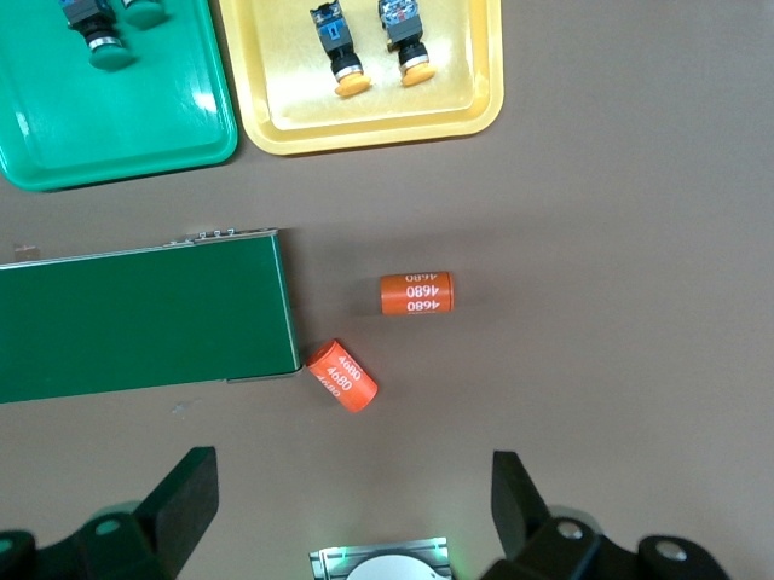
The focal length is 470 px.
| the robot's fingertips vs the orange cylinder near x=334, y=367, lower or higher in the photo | lower |
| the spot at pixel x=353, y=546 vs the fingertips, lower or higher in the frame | lower |
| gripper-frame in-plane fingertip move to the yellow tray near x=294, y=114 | left by 9cm, up by 21cm |
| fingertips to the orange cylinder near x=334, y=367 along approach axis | 37cm |
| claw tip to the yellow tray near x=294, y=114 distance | 42cm |
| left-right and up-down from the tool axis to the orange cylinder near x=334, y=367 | left by 5cm, down by 7cm |
